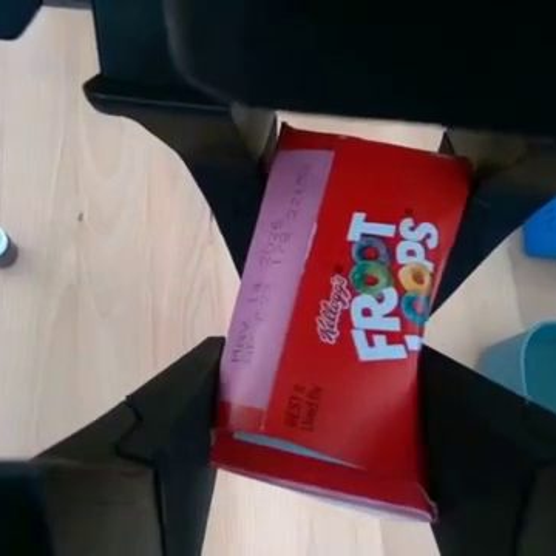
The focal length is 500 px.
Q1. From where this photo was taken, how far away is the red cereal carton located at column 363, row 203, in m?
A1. 0.098 meters

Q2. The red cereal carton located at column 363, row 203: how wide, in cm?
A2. 3.4 centimeters

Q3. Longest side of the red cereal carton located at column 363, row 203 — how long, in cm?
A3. 6.8 centimeters

